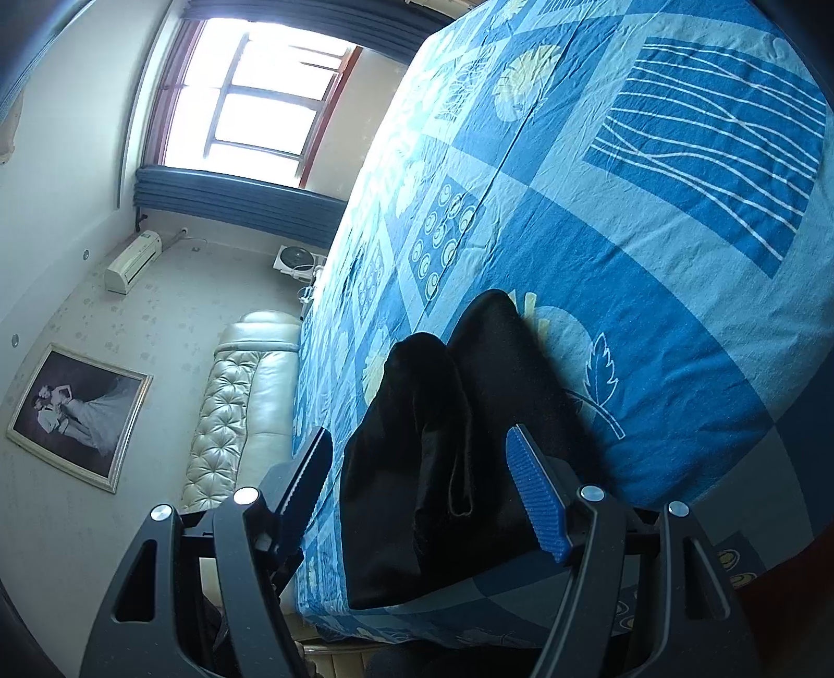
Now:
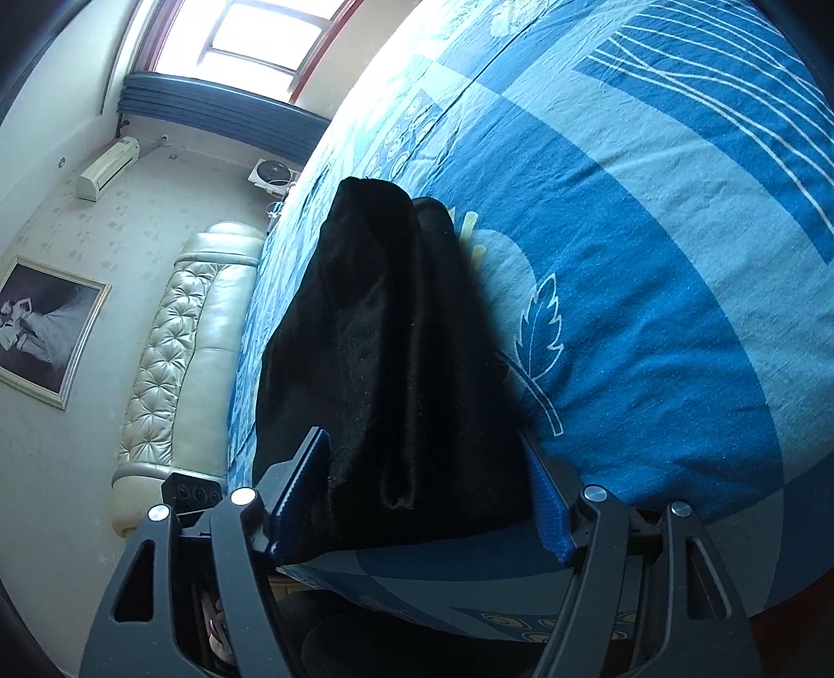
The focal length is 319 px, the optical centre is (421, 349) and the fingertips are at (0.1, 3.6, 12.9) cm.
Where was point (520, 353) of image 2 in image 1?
[589, 390]
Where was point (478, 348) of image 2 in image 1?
[553, 394]
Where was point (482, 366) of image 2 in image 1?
[559, 406]
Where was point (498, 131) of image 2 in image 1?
[536, 221]
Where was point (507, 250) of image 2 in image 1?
[566, 320]
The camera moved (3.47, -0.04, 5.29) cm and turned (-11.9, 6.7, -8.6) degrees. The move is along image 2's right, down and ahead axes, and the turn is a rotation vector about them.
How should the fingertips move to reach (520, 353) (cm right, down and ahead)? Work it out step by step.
In image 1: (589, 390)
Lens distortion: too large to triangulate
Estimated depth ≈ 11.5 cm
Right of the camera = (x − centre x) × depth / focal length = (520 − 421) × 11.5 / 319 = 3.6 cm
Down from the camera = (y − centre y) × depth / focal length = (353 − 349) × 11.5 / 319 = 0.1 cm
Offset = (right, down, depth) − fingertips = (3.6, 0.1, 11.5) − (0.1, 3.6, 12.9) = (3.5, -3.5, -1.4) cm
Between the fingers? no
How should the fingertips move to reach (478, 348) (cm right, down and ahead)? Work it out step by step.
In image 1: (553, 394)
Lens distortion: too large to triangulate
Estimated depth ≈ 11.6 cm
Right of the camera = (x − centre x) × depth / focal length = (478 − 421) × 11.6 / 319 = 2.1 cm
Down from the camera = (y − centre y) × depth / focal length = (348 − 349) × 11.6 / 319 = 0.0 cm
Offset = (right, down, depth) − fingertips = (2.1, 0.0, 11.6) − (0.1, 3.6, 12.9) = (2.0, -3.6, -1.3) cm
Between the fingers? no
